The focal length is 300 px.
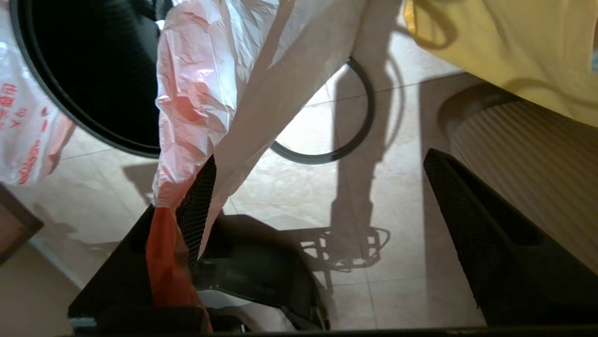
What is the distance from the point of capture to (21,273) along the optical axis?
3.035ft

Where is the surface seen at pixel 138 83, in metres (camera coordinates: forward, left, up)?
(0.473, 0.252, 0.134)

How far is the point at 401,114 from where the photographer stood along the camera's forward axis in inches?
24.94

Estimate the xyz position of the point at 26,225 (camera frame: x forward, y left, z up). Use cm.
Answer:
(90.3, 81.8, -16.9)

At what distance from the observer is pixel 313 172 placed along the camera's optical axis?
0.734m

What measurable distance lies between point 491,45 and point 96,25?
1.700 feet

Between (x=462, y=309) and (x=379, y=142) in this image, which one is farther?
(x=462, y=309)

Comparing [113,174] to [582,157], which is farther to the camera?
[113,174]

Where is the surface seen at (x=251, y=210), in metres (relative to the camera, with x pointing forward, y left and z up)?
(0.822, 0.129, -0.112)

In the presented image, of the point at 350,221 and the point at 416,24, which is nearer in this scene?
the point at 416,24

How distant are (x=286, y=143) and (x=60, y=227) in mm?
769

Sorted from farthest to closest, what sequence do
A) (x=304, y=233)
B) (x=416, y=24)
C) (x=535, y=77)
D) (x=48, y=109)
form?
(x=304, y=233)
(x=48, y=109)
(x=416, y=24)
(x=535, y=77)

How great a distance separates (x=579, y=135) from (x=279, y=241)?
696mm

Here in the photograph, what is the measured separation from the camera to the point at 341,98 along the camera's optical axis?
24.52 inches

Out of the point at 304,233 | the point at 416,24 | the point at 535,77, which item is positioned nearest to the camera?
the point at 535,77

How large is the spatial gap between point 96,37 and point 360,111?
0.470 metres

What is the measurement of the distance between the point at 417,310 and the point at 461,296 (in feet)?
0.487

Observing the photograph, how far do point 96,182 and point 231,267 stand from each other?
0.454 metres

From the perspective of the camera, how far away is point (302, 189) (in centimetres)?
76.6

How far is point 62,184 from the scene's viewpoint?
820 mm

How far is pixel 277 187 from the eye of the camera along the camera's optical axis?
0.768 m

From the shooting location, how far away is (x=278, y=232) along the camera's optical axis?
85.7 cm

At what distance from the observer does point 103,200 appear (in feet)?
2.754
